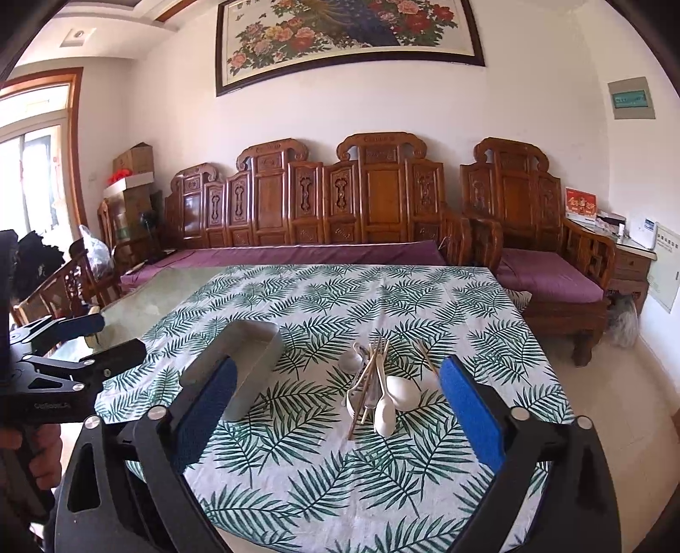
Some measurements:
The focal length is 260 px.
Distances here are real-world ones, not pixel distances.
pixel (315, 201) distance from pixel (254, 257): 49 centimeters
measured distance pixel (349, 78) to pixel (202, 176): 125 centimeters
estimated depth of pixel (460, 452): 27 centimeters
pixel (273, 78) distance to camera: 128 centimeters
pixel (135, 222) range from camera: 158 centimeters
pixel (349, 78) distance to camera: 121 centimeters
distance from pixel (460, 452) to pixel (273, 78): 198 centimeters
